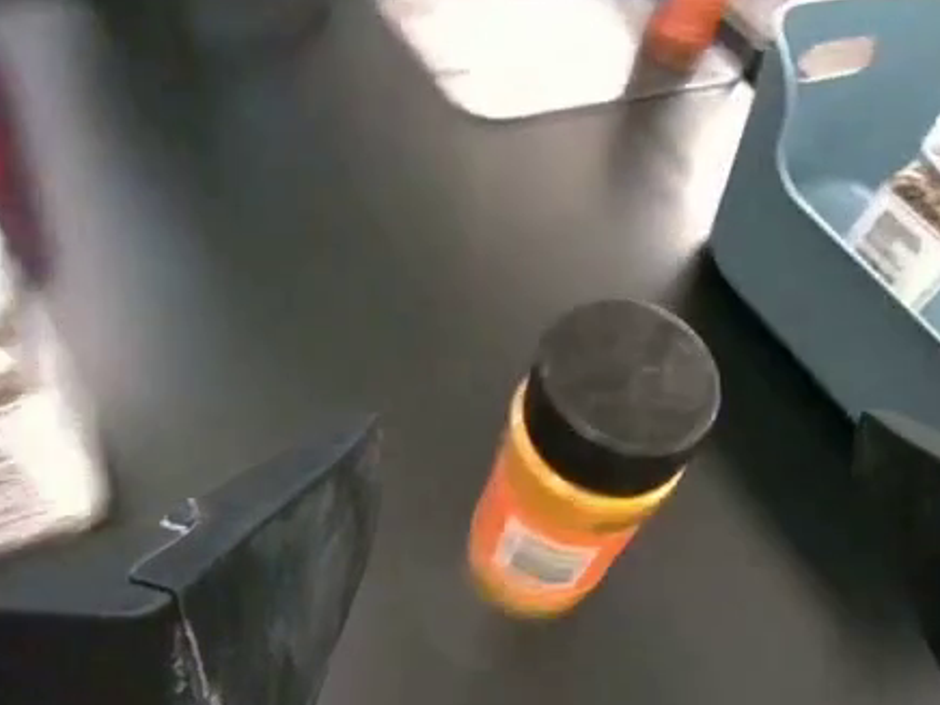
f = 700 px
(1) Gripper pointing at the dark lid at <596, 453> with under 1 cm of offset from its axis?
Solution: no
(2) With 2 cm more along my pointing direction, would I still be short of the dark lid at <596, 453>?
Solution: yes
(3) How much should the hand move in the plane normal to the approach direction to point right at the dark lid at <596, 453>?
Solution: 0.5 cm to the left and 2.3 cm down
